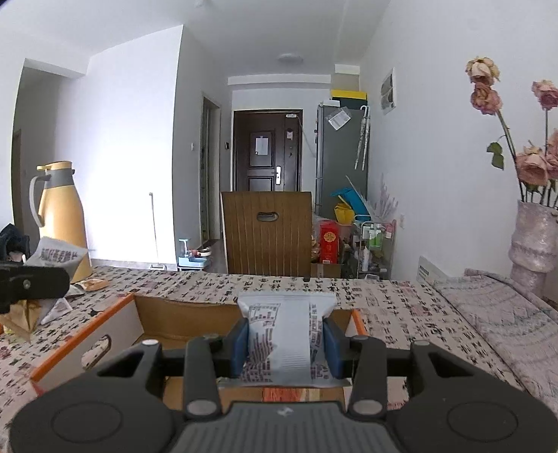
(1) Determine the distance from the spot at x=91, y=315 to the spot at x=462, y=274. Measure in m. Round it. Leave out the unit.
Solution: 1.24
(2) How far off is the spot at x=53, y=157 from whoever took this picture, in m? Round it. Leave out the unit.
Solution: 2.68
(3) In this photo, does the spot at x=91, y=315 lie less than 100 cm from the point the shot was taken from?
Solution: yep
